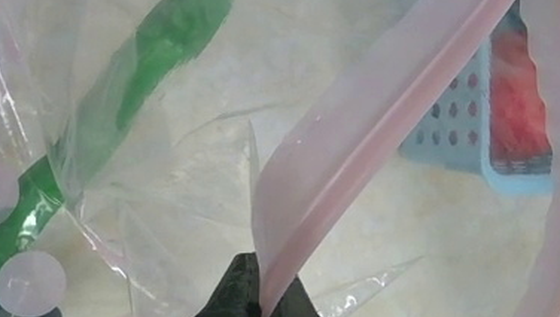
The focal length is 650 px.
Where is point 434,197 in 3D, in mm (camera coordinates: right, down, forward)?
(99, 25, 419)

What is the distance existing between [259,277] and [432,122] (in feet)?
0.879

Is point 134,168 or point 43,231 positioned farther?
point 134,168

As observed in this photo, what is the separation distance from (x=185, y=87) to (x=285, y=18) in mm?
69

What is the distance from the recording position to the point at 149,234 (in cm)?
35.3

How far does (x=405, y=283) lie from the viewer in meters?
0.413

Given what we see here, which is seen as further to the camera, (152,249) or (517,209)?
(517,209)

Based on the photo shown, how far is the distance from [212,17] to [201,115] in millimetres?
54

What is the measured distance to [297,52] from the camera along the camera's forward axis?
376 mm

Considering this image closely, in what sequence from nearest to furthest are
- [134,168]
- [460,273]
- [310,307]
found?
[310,307]
[134,168]
[460,273]

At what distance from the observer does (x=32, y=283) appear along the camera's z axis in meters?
0.300

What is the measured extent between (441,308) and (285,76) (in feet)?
0.613

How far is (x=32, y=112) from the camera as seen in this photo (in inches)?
12.66

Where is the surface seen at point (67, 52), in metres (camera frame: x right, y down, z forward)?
(-0.108, -0.053, 0.327)

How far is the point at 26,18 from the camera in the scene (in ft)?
1.037

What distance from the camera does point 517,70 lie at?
34.8 cm

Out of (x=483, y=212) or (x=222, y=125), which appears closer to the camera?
(x=222, y=125)

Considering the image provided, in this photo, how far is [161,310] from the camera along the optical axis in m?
0.355

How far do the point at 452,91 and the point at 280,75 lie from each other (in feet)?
0.315

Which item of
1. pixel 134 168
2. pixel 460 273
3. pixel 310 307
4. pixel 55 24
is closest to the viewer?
pixel 310 307

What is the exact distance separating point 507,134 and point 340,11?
0.119 meters

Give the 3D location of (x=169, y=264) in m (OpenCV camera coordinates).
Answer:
(-0.062, 0.059, 0.357)

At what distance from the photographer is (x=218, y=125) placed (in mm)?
367
